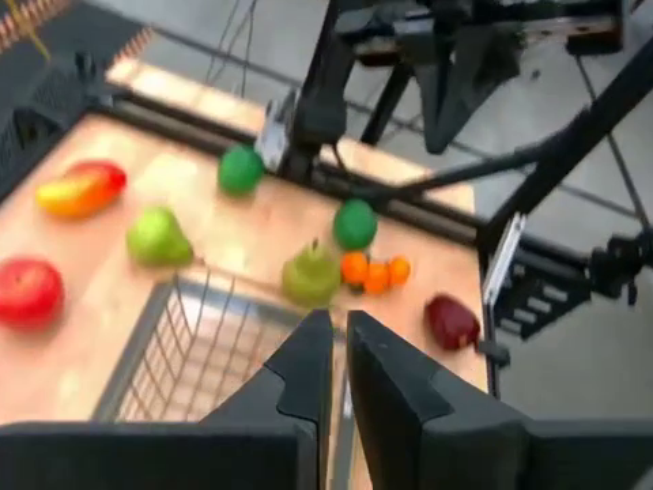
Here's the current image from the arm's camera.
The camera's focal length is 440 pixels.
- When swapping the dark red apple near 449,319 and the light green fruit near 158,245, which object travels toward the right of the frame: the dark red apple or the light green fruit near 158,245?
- the light green fruit
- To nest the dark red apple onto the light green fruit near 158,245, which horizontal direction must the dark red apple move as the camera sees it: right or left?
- left
